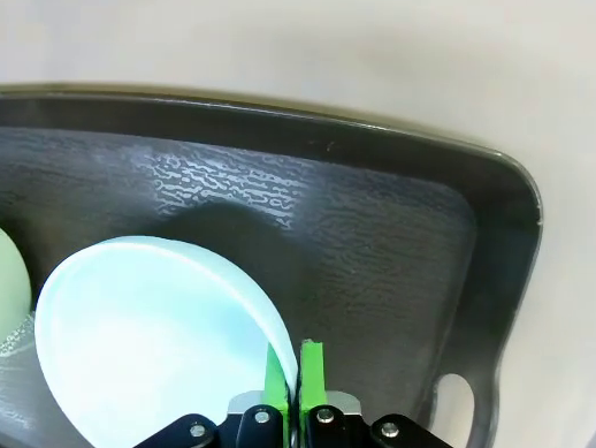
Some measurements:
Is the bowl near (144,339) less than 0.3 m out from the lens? yep
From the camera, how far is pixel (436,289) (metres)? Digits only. 0.180
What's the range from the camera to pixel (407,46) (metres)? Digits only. 0.156
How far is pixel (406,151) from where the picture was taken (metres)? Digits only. 0.150
